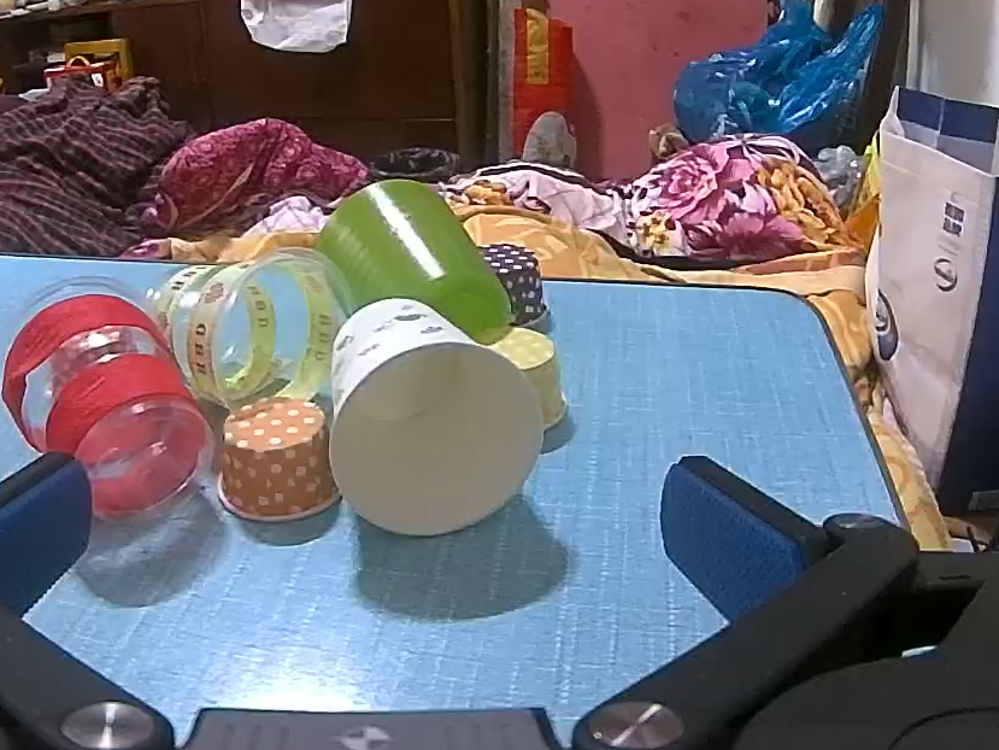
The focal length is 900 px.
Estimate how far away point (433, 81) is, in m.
2.401
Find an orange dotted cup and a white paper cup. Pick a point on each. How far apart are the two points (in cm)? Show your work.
Orange dotted cup: at (271, 475), depth ≈ 29.7 cm
White paper cup: at (439, 426), depth ≈ 27.8 cm
Difference across the image ≈ 5.9 cm
Depth difference = 29.7 - 27.8 = 1.9 cm
Straight-line distance = √(difference across the image² + depth difference²) = √(5.9² + 1.9²) = 6.2 cm
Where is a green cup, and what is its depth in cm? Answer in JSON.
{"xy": [392, 241], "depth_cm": 37.9}
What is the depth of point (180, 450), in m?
0.300
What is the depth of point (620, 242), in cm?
114.8
